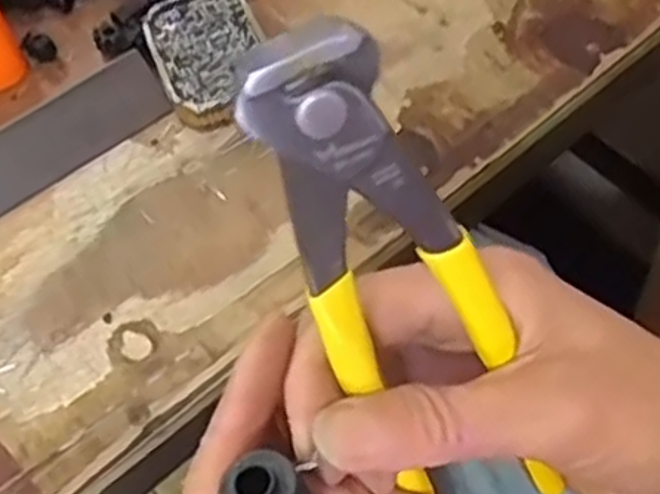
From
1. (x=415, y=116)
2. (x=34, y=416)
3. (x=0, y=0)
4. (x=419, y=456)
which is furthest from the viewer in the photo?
(x=0, y=0)

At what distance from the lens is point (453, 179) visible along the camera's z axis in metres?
0.45

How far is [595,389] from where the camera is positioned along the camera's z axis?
0.706 feet

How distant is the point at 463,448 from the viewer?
0.22 m

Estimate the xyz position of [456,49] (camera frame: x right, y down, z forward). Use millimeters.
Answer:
(71, -110, 498)

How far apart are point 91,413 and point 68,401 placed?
0.01 metres

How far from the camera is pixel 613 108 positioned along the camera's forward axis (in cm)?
98.6

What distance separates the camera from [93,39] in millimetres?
532

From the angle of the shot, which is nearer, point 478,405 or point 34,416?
point 478,405

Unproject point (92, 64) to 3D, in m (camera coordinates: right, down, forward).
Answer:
(-0.139, -0.107, 0.534)

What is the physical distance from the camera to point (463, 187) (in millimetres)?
451

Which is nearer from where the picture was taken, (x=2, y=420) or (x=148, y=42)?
(x=2, y=420)

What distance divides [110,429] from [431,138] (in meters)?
0.22

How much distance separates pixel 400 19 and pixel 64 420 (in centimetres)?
28.3

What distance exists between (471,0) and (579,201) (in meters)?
0.71

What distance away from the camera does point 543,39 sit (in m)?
0.49

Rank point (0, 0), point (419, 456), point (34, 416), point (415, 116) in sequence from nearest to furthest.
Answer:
1. point (419, 456)
2. point (34, 416)
3. point (415, 116)
4. point (0, 0)

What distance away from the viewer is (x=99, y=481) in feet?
1.32

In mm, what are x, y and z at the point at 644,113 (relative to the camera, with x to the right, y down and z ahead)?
(344, -147, 965)

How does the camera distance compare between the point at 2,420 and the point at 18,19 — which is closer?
the point at 2,420

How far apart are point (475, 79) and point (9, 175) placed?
0.26 metres

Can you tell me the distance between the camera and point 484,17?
1.658ft

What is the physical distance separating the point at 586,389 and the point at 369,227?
241 mm
